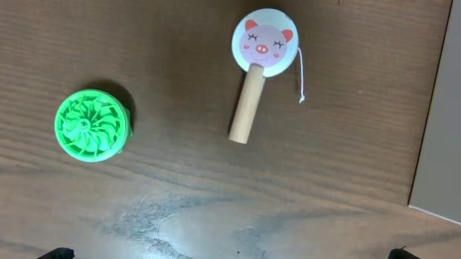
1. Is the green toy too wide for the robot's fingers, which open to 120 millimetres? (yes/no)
No
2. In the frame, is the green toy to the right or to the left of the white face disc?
Left
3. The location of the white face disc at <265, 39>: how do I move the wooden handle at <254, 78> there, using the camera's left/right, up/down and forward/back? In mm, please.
Right: 8 millimetres, up: 29 millimetres and back: 1 millimetre
